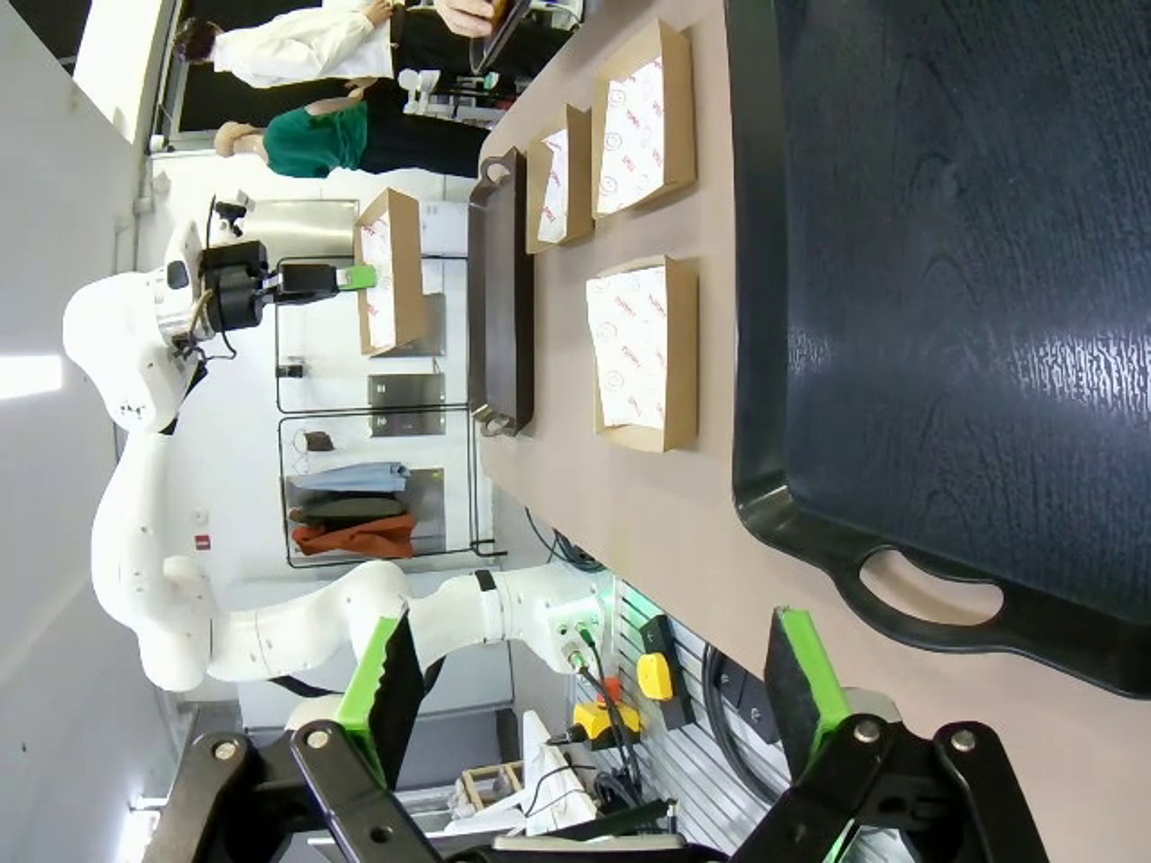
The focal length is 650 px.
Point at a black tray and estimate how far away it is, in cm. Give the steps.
Position in the image: (493, 346)
Opposite edges: (500, 157), (500, 434)
Apparent size = 434 - 157 = 277 px
True size ≈ 41.8 cm
Depth = focal length × true size / apparent size = 650 × 41.8 / 277 = 98.1 cm
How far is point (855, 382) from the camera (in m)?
0.319
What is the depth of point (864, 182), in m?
0.294
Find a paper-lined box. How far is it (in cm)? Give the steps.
Position in the image: (644, 301)
Opposite edges: (642, 261), (642, 450)
Apparent size = 450 - 261 = 189 px
True size ≈ 14.9 cm
Depth = focal length × true size / apparent size = 650 × 14.9 / 189 = 51.2 cm
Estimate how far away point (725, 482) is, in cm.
44.1
